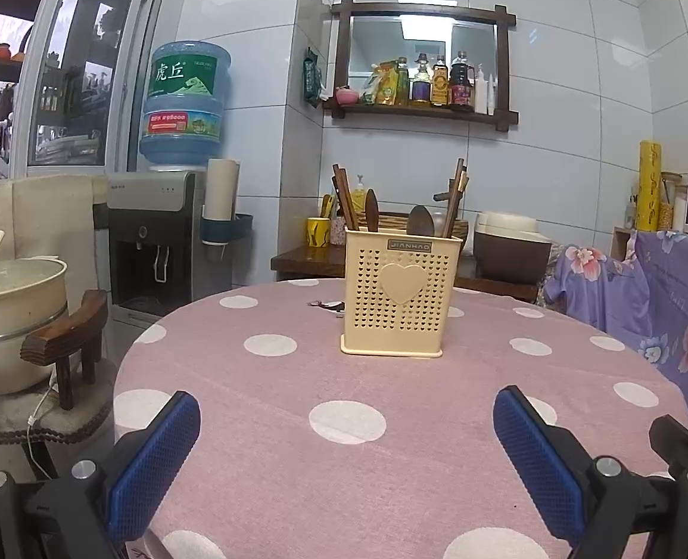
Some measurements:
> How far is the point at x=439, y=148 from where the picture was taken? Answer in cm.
Approx. 134.3 cm
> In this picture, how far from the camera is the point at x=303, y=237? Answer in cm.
Approx. 134.5 cm
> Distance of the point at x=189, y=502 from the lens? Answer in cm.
Approx. 19.4 cm
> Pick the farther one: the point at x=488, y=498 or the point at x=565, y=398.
The point at x=565, y=398
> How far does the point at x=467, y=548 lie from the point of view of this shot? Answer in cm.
Approx. 17.0 cm
